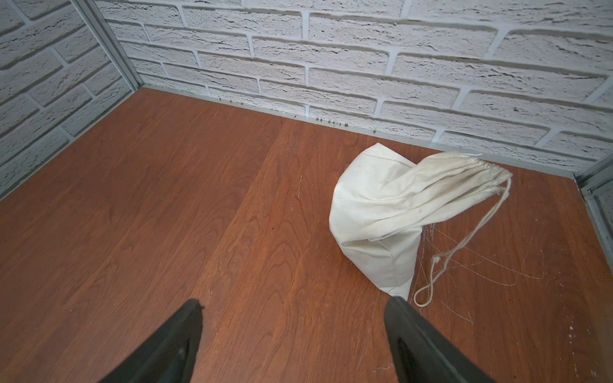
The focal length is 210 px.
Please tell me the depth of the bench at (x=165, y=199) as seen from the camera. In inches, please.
about 17.5 in
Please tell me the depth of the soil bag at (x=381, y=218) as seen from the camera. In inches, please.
about 9.6 in
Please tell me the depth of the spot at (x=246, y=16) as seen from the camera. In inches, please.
about 18.0 in
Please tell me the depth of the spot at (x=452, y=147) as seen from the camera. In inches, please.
about 19.7 in
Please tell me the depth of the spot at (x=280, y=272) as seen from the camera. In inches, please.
about 13.9 in
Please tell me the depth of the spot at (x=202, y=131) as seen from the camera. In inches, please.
about 21.9 in
